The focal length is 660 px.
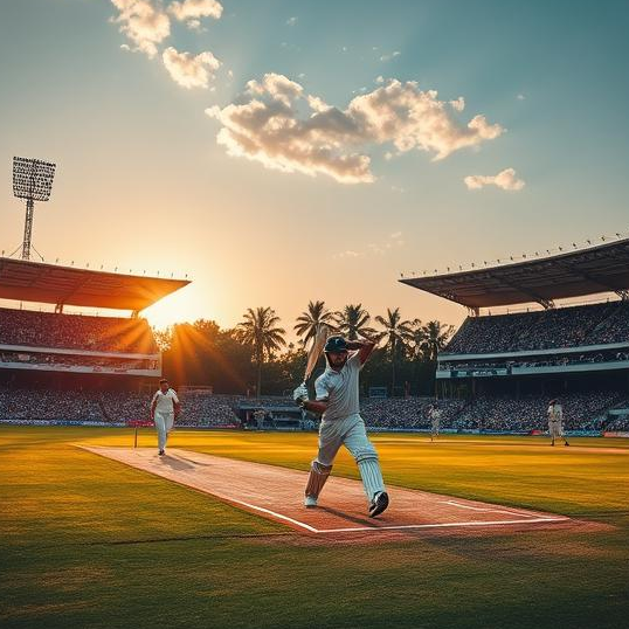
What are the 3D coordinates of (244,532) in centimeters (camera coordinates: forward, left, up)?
(726, 77, -240)

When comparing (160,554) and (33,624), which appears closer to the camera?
(33,624)

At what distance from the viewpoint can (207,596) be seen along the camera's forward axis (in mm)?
4736

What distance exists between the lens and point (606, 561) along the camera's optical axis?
5764mm

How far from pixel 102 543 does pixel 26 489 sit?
17.3ft

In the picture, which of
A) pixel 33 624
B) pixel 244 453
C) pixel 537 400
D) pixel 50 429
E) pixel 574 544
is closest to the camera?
pixel 33 624

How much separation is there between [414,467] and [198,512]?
9761 mm

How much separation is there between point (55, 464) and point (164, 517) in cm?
908

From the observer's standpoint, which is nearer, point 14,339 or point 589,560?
point 589,560

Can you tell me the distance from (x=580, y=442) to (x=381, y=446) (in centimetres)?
1570

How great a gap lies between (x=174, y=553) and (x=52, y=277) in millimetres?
71871

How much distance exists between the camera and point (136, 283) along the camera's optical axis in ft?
252

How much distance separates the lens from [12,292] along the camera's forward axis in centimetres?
7769

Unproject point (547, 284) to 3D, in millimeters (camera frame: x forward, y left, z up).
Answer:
(73298, -26015, 3303)

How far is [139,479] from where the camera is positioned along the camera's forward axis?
507 inches

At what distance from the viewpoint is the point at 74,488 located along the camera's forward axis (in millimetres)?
11403

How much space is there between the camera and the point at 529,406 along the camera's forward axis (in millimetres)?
68898

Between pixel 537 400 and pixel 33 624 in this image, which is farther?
pixel 537 400

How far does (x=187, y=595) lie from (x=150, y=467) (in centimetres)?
1142

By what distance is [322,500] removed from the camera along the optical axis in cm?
985

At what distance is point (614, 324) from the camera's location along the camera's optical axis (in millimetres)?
67638

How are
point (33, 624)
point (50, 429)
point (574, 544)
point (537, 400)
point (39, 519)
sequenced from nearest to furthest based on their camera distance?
point (33, 624) → point (574, 544) → point (39, 519) → point (50, 429) → point (537, 400)

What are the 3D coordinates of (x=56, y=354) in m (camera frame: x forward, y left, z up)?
(76.79, 29.75, -4.69)
